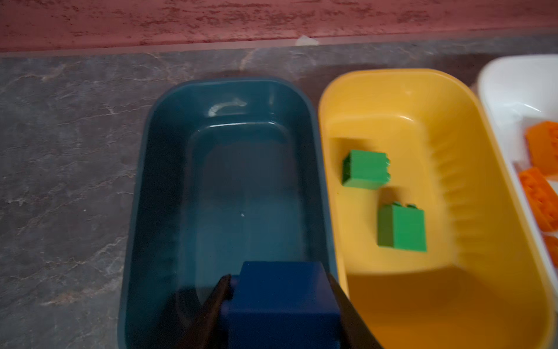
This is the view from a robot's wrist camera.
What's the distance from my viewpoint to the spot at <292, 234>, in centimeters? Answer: 22.1 cm
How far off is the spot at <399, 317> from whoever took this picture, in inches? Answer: 7.9 in
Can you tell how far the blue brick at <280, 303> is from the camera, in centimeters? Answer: 6.9 cm
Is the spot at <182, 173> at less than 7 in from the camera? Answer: no
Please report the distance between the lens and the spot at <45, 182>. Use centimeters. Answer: 23.6 cm
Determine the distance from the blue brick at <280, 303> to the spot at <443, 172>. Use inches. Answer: 10.2 in
